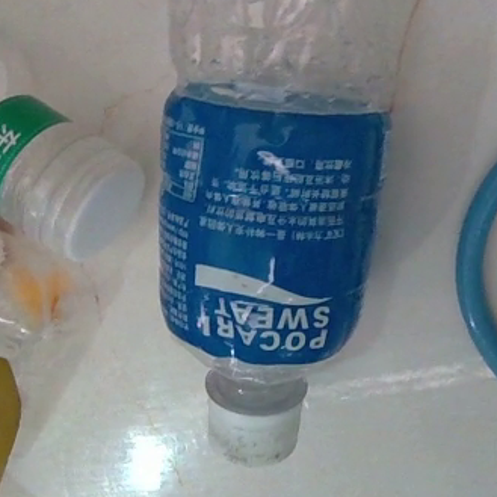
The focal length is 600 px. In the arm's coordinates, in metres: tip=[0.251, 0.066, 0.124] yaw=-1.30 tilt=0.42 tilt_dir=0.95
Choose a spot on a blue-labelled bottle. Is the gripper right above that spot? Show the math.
Blue-labelled bottle: at (272, 224)
Where the gripper would land: (396, 234)
Offset right in the picture ≈ -0.023 m
Offset up in the picture ≈ 0.015 m
Picture right, in the arm's axes = (cos(yaw), sin(yaw)) = (cos(-1.30), sin(-1.30)) = (0.267, -0.964)
Picture up, in the arm's axes = (-sin(yaw), cos(yaw)) = (0.964, 0.267)
Move = offset right * picture right + offset up * picture up = -0.023 * (0.267, -0.964) + 0.015 * (0.964, 0.267) = (0.008, 0.026) m
Target = tip + move = (0.251, 0.066) + (0.008, 0.026) = (0.259, 0.092) m
Length of the move = sqrt(0.008^2 + 0.026^2) = 0.027 m
Lined up (within 0.02 m)? 0.027 >= 0.02, so no
